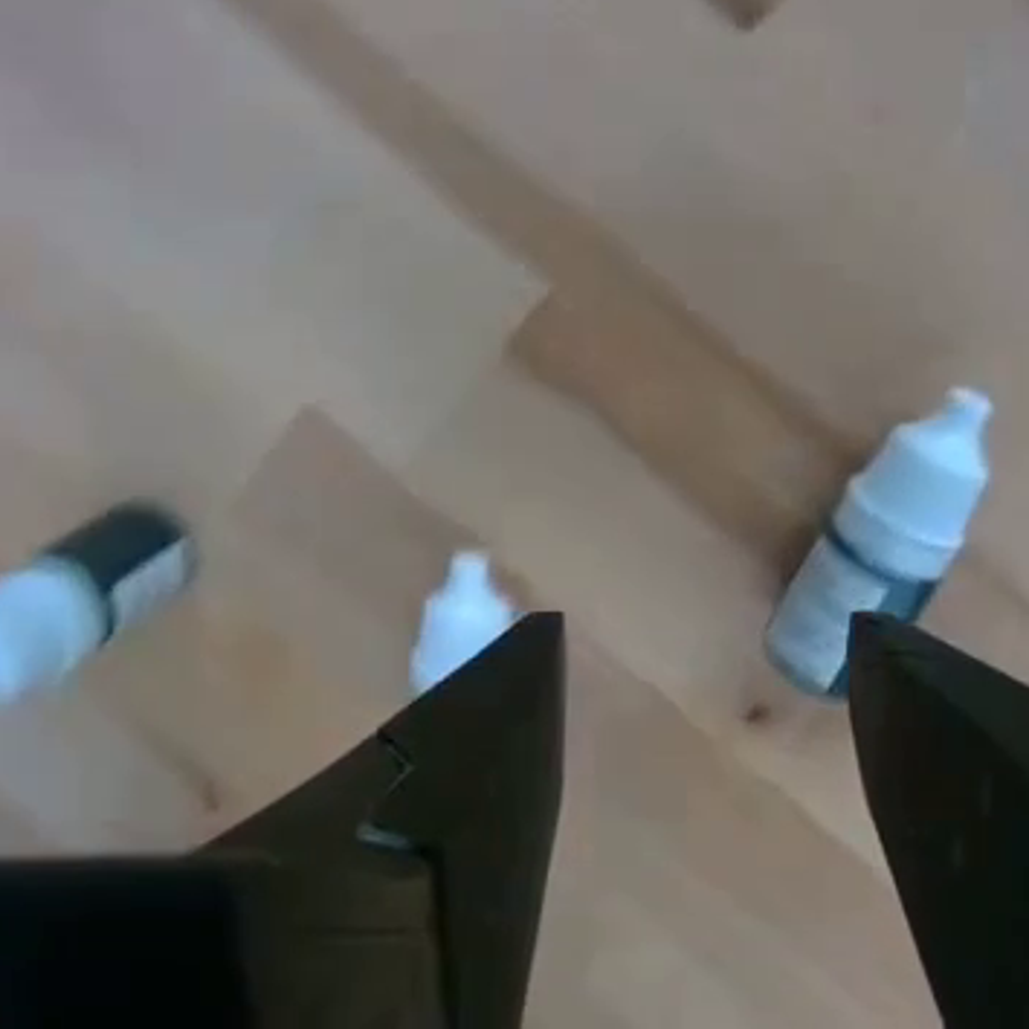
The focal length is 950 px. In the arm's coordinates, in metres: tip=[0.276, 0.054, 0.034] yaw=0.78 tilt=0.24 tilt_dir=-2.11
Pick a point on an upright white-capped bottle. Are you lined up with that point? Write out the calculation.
Upright white-capped bottle: at (888, 537)
Spot straight below the gripper: (766, 503)
Gap right in the picture: about 0.018 m
Gap up in the picture: about 0.002 m
Picture right, in the arm's axes = (cos(yaw), sin(yaw)) = (cos(0.78), sin(0.78)) = (0.711, 0.703)
Picture up, in the arm's axes = (-sin(yaw), cos(yaw)) = (-0.703, 0.711)
Move = gap right * picture right + gap up * picture up = 0.018 * (0.711, 0.703) + 0.002 * (-0.703, 0.711) = (0.011, 0.014) m
Target = tip + move = (0.276, 0.054) + (0.011, 0.014) = (0.287, 0.068) m
Distance to move = sqrt(0.011^2 + 0.014^2) = 0.018 m
Lined up (within 0.02 m)? 0.018 < 0.02, so yes
